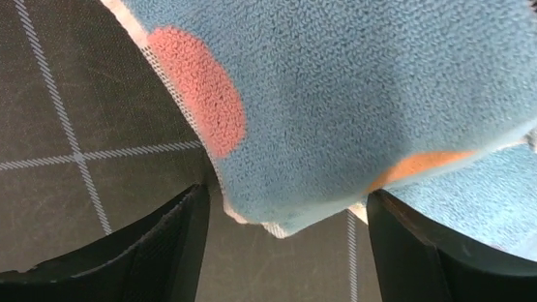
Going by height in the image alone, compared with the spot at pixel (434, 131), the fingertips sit lower.
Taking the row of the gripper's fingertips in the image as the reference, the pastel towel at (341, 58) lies above it.
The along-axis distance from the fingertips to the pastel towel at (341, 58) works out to 1.8 centimeters.
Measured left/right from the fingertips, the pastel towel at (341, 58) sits 1.8 centimeters to the right.
